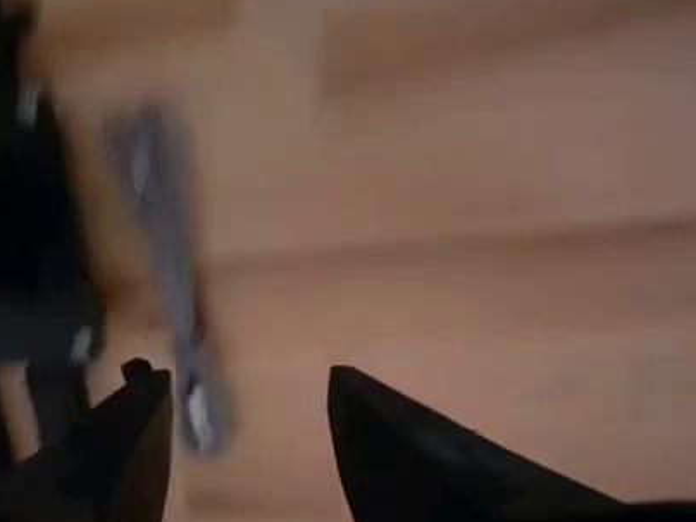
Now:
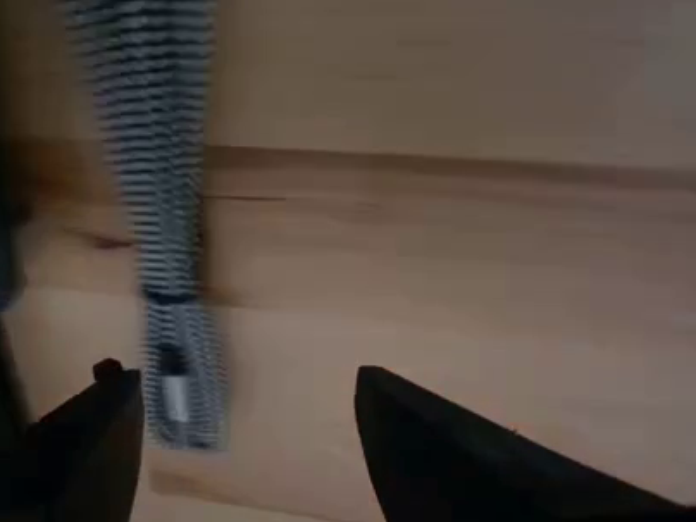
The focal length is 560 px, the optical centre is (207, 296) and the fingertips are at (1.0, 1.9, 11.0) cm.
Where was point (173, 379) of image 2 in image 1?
[193, 398]
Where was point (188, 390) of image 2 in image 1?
[203, 402]
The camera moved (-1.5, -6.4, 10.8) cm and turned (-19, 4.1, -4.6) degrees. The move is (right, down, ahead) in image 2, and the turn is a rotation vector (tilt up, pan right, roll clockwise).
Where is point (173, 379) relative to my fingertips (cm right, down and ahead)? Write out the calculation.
Match in image 1: (193, 398)
Lens distortion: small
With the camera's turn undone = (193, 398) rotated by (19, -4.1, 4.6) degrees = (152, 208)
Parallax in y = 208 - 379 = -171 px
Pixels from centre = 208 - 296 = -88 px
Depth = (focal length * move down - pixels from centre * move ahead) / parallax = (560 * (-6.4) - (-88) * 10.8) / (-171) = (-3584 - (-950.4)) / (-171) = -2633.6 / (-171) = 15.4 cm
Right of the camera = (x - centre x) * depth / focal length = (173 - 207) * 15.4 / 560 = -0.9 cm
Down from the camera = (y - centre y) * depth / focal length = (379 - 296) * 15.4 / 560 = 2.3 cm
From the fingertips = (right, down, depth) - fingertips = (-0.9, 2.3, 15.4) - (1.0, 1.9, 11.0) = (-1.9, 0.4, 4.4) cm
Would closing now pinch that exact spot? no
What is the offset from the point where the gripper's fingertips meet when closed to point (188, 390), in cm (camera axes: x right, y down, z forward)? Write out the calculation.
Match in image 1: (203, 402)
Lens distortion: small
With the camera's turn undone = (203, 402) rotated by (19, -4.1, 4.6) degrees = (162, 212)
Parallax in y = 212 - 390 = -178 px
Pixels from centre = 212 - 296 = -84 px
Depth = (focal length * move down - pixels from centre * move ahead) / parallax = (560 * (-6.4) - (-84) * 10.8) / (-178) = (-3584 - (-907.2)) / (-178) = -2676.8 / (-178) = 15.0 cm
Right of the camera = (x - centre x) * depth / focal length = (188 - 207) * 15.0 / 560 = -0.5 cm
Down from the camera = (y - centre y) * depth / focal length = (390 - 296) * 15.0 / 560 = 2.5 cm
From the fingertips = (right, down, depth) - fingertips = (-0.5, 2.5, 15.0) - (1.0, 1.9, 11.0) = (-1.5, 0.6, 4.0) cm
Would closing now pinch that exact spot? no
